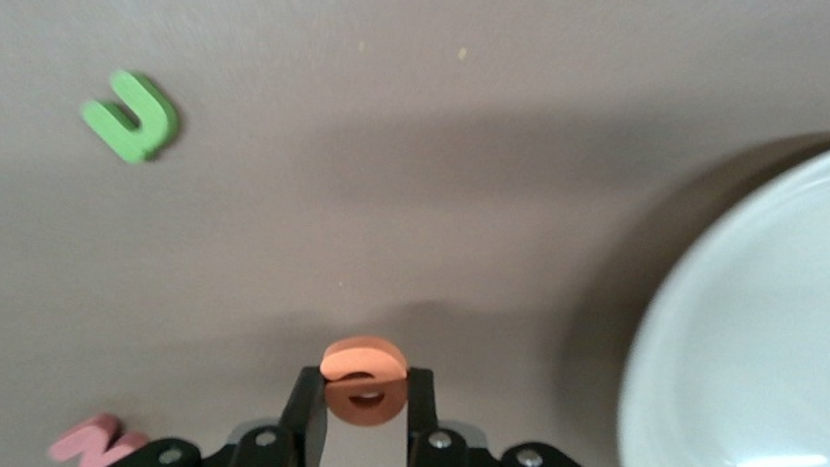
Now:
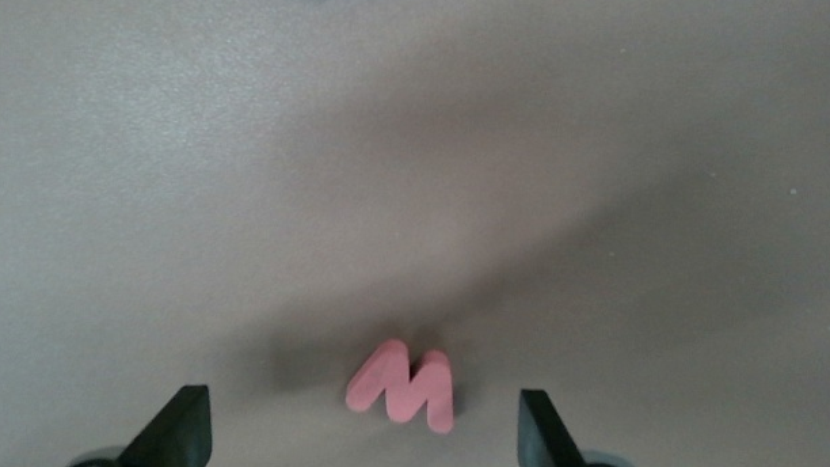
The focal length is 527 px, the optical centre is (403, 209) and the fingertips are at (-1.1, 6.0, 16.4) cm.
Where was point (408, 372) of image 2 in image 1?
[105, 446]
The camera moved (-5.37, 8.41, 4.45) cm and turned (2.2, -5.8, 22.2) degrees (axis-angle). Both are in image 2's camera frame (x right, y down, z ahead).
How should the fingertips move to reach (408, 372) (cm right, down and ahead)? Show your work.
Match in image 1: (105, 446)
Lens distortion: small
With the camera's turn undone = (105, 446) rotated by (-2.2, 5.8, -22.2) degrees = (276, 544)
Shift in y = 544 - 372 = 172 px
Pixels from centre = 544 - 209 = 335 px
Depth = (focal length * move down - pixels from centre * move ahead) / shift = (527 * 8.41 - 335 * 4.45) / 172 = (4432.07 - 1490.75) / 172 = 2941.32 / 172 = 17.1 cm
Right of the camera = (x - centre x) * depth / focal length = (408 - 403) * 17.1 / 527 = 0.2 cm
Down from the camera = (y - centre y) * depth / focal length = (372 - 209) * 17.1 / 527 = 5.3 cm
From the fingertips = (right, down, depth) - fingertips = (0.2, 5.3, 17.1) - (-1.1, 6.0, 16.4) = (1.3, -0.7, 0.7) cm
Would closing now pinch that exact spot? maybe
